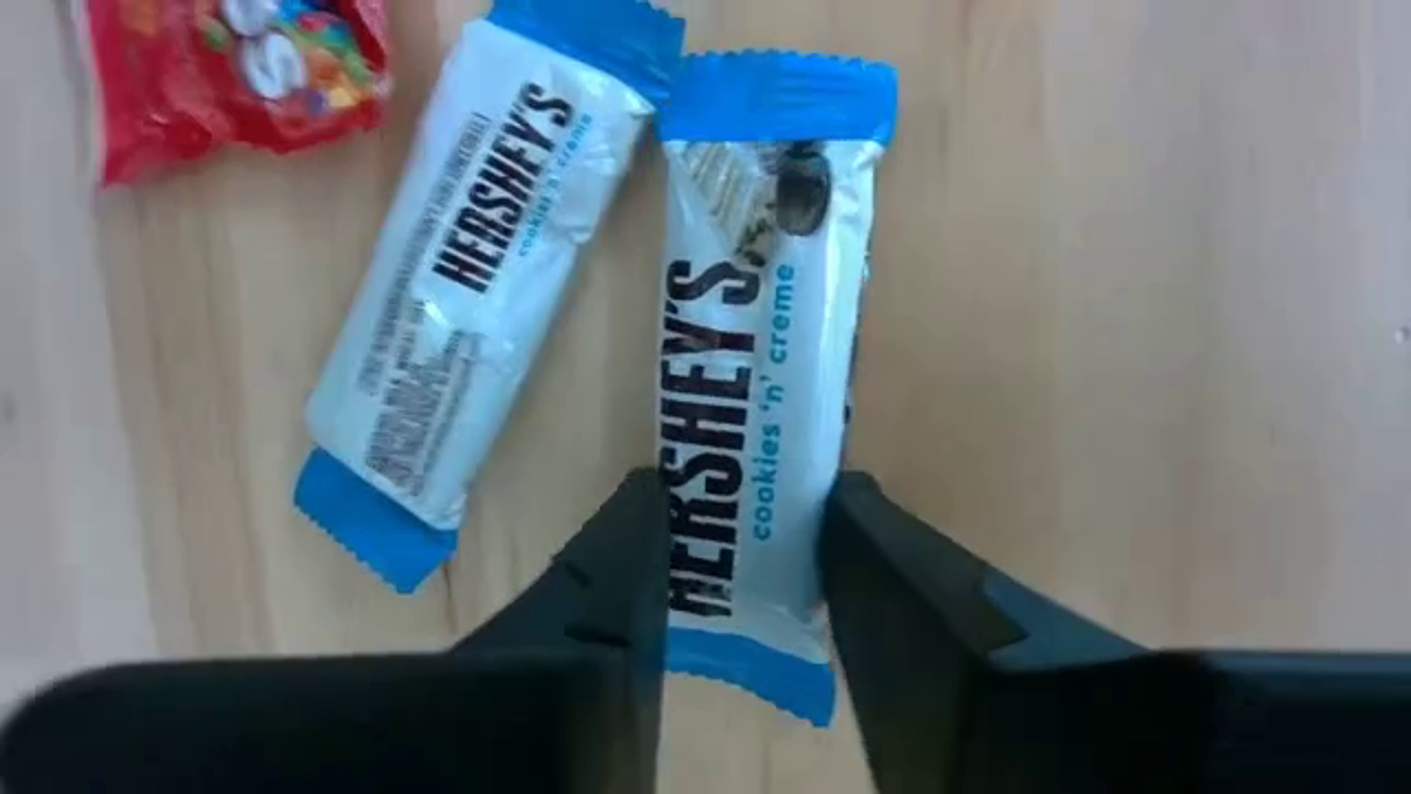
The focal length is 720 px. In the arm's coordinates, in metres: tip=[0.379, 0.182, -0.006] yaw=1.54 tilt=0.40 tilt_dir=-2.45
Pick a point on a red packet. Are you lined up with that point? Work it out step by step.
Red packet: at (256, 73)
Where the gripper would land: (772, 514)
Gap right in the picture: about -0.074 m
Gap up in the picture: about 0.065 m
Picture right, in the arm's axes = (cos(yaw), sin(yaw)) = (cos(1.54), sin(1.54)) = (0.031, 1.000)
Picture up, in the arm's axes = (-sin(yaw), cos(yaw)) = (-1.000, 0.031)
Move = gap right * picture right + gap up * picture up = -0.074 * (0.031, 1.000) + 0.065 * (-1.000, 0.031) = (-0.067, -0.072) m
Goal = tip + move = (0.379, 0.182) + (-0.067, -0.072) = (0.312, 0.110) m
Length of the move = sqrt((-0.067)^2 + (-0.072)^2) = 0.098 m
Lined up (within 0.02 m)? 0.098 >= 0.02, so no
